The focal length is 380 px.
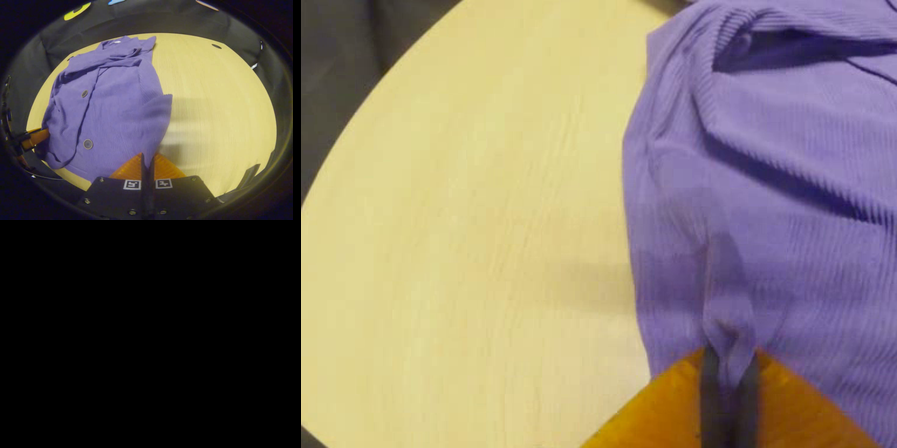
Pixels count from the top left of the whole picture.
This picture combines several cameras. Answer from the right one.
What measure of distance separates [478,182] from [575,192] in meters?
0.080

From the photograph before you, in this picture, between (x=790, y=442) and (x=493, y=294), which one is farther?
(x=493, y=294)

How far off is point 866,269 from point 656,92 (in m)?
0.163

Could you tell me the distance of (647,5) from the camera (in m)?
0.328

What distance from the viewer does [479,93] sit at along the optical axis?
315mm

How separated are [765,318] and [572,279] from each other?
0.099 m

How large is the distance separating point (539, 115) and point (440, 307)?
16.7 cm

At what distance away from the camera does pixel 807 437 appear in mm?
76

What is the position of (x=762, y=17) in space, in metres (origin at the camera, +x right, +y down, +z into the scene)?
(0.093, -0.151, 0.189)

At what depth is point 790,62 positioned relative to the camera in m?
0.212

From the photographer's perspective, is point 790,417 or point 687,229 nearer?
point 790,417

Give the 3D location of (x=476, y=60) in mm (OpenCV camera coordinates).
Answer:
(-146, -188, 356)

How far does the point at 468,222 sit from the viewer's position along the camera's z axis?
0.784 ft

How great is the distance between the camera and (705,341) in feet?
0.483

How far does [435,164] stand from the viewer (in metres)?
0.281

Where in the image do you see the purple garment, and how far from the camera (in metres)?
(870, 221), 0.143 metres

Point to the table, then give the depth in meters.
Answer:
[448,221], 0.245 meters

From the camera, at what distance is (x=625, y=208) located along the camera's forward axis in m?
0.198

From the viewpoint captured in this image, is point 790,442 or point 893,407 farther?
point 893,407
